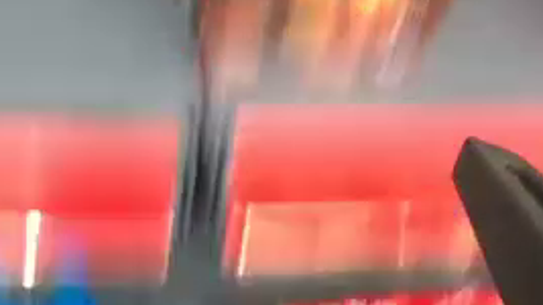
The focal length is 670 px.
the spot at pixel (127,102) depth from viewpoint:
22 cm.
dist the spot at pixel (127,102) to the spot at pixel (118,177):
3 cm.
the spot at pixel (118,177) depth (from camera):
23 cm.
